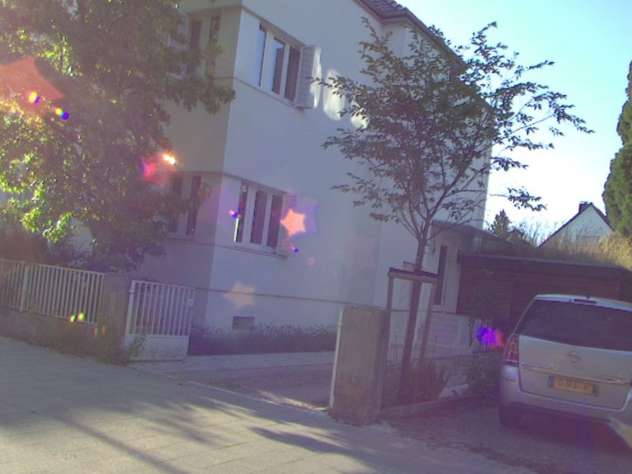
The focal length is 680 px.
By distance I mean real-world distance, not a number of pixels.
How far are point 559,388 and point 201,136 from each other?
26.6 feet

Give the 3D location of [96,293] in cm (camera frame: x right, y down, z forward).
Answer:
(-310, 79, 980)

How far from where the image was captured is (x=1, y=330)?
10.9 m

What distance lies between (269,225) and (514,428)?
7.32 metres

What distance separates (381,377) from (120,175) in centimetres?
509

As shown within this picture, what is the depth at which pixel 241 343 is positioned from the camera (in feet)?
39.4

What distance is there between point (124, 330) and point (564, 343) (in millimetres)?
5765

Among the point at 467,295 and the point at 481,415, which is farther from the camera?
the point at 467,295

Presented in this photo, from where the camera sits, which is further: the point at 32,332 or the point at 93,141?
the point at 32,332

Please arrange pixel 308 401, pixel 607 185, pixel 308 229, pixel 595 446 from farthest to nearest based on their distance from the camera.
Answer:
1. pixel 607 185
2. pixel 308 229
3. pixel 308 401
4. pixel 595 446

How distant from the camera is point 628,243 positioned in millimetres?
24757

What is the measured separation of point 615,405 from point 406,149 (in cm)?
362

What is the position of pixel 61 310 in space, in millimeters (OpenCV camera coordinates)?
(-4289, 1209, 11735)

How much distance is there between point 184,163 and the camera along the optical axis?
1293cm

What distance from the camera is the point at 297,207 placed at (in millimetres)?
13766

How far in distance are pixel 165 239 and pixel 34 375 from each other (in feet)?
13.8

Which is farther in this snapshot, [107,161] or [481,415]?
[107,161]

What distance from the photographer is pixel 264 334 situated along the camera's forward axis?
13244 mm

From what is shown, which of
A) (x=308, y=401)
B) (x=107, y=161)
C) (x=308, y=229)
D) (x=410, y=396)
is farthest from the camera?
(x=308, y=229)

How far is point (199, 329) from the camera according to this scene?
11632 millimetres

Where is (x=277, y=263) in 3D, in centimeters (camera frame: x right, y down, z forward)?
(-76, 54, 1378)

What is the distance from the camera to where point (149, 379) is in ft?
27.8

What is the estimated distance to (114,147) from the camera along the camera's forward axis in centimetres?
1068
